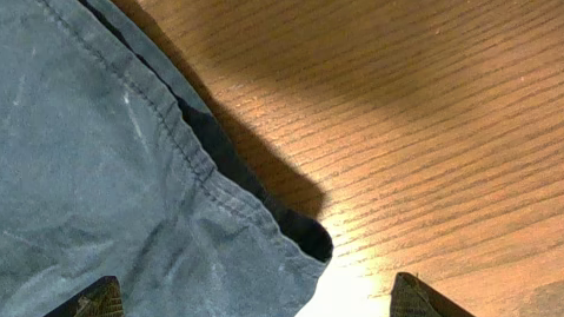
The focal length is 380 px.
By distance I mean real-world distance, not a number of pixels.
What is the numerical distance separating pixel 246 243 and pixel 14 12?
5.57 inches

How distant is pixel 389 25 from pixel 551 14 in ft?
0.208

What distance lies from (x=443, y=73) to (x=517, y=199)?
0.065 m

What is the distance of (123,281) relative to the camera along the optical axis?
0.180m

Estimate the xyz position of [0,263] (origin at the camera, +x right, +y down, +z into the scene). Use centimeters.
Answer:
(-14.1, 5.3, 17.9)

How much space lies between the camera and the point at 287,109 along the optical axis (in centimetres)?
16.6

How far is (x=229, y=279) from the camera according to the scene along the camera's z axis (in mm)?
175

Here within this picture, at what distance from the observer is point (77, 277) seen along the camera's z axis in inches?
7.10

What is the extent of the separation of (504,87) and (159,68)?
14.5cm

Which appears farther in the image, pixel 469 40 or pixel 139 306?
pixel 139 306

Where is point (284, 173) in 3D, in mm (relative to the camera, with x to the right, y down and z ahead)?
(1, 7, 171)

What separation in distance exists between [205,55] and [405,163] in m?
0.098

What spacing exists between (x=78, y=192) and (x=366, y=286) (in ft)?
0.464

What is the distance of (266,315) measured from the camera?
0.589ft

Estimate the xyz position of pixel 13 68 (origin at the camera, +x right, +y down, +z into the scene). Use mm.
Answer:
(-118, -40, 159)

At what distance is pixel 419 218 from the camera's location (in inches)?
6.89

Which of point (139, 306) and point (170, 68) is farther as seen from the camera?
point (139, 306)

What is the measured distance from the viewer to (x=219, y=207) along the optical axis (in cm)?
16.7

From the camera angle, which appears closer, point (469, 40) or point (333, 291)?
point (469, 40)

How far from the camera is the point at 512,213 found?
0.175m

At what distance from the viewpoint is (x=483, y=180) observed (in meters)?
0.172
